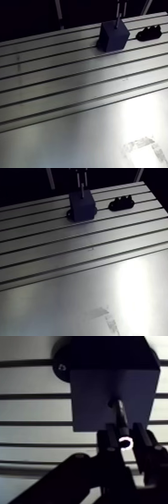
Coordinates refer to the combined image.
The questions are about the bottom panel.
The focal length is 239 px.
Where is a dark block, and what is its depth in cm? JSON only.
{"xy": [111, 383], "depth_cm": 19.6}
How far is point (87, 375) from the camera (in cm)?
19.1
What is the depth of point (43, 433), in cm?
34.6
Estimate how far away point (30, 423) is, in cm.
33.6
